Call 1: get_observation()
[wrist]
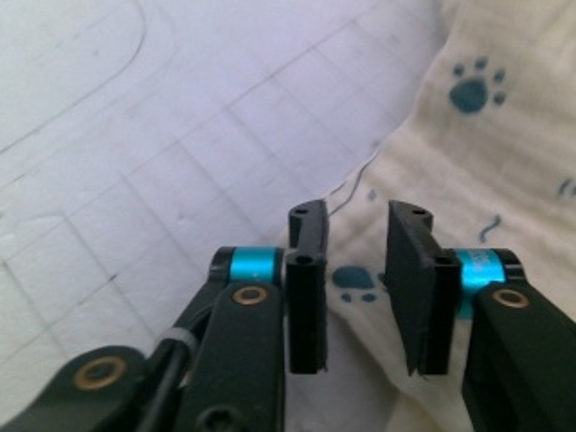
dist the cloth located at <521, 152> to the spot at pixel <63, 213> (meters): 0.13
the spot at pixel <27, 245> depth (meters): 0.12
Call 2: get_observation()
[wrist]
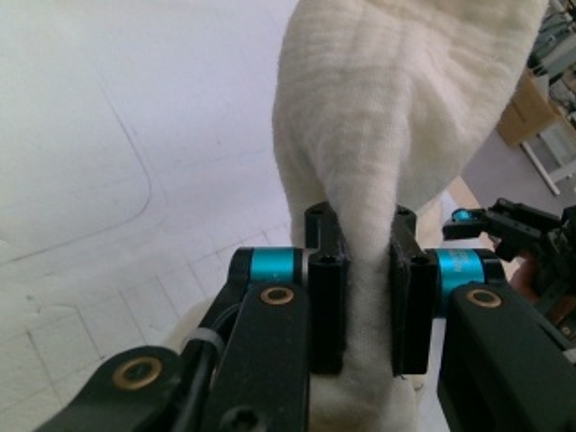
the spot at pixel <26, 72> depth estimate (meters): 0.22
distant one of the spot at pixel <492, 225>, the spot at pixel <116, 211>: spot at pixel <492, 225>
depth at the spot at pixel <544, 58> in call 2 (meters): 2.94
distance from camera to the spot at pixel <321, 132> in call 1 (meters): 0.13
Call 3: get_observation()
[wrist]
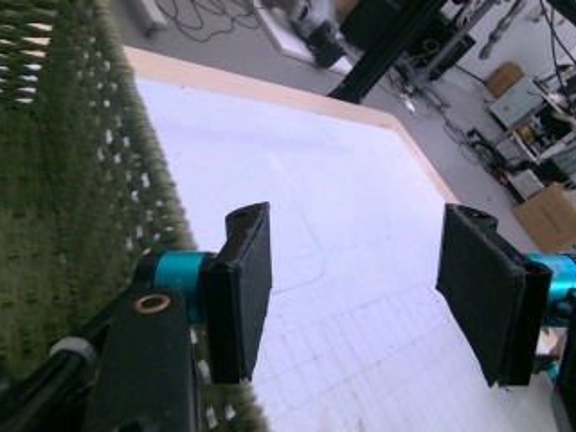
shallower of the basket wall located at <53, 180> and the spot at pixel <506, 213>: basket wall located at <53, 180>
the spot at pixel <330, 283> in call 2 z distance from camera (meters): 0.08
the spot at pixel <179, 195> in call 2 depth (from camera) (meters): 0.24
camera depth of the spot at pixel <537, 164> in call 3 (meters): 3.34
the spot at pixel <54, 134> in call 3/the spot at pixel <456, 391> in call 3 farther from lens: spot at pixel <456, 391> in call 3
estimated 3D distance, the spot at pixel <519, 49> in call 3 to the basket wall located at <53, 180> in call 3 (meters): 5.28
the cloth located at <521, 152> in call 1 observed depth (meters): 0.10
